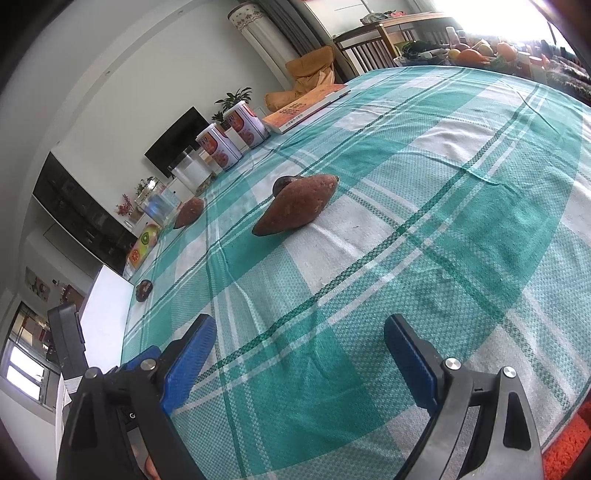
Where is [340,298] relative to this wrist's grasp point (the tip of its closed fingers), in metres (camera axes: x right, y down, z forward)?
(0.026, -0.007, 0.017)

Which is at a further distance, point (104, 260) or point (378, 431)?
point (104, 260)

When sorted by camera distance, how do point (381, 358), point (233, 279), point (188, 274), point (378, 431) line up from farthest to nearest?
point (188, 274) → point (233, 279) → point (381, 358) → point (378, 431)

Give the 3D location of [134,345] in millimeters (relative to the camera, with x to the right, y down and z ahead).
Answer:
(-274, 152, 283)

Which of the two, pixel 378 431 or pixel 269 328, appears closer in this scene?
pixel 378 431

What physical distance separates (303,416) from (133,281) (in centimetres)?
57.1

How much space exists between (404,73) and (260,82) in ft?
8.67

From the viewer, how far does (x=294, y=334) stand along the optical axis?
14.8 cm

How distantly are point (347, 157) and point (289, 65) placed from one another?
2.44 m

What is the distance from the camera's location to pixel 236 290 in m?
0.21

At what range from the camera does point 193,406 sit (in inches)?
5.89

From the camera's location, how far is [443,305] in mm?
106

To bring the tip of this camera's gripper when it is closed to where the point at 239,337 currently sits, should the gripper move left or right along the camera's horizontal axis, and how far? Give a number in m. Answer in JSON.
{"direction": "left", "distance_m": 0.050}

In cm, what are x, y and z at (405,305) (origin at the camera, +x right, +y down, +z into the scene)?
(6.1, 2.9, 11.9)

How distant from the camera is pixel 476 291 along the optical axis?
0.10 m

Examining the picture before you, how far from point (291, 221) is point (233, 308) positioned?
0.314ft

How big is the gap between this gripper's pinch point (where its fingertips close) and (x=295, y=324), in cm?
2.6

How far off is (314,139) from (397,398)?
36.1cm

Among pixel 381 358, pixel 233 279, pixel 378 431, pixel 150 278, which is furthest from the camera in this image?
pixel 150 278

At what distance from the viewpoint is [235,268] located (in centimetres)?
23.8

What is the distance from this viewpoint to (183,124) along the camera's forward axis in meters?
2.19

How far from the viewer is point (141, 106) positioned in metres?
1.88

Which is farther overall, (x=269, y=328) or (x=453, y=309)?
(x=269, y=328)

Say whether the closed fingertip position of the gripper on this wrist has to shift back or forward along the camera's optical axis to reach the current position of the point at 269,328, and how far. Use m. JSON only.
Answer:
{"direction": "forward", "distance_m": 0.034}

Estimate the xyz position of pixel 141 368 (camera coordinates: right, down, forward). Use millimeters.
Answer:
(-62, 45, 64)

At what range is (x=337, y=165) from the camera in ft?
0.83

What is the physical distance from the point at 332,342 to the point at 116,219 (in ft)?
11.28
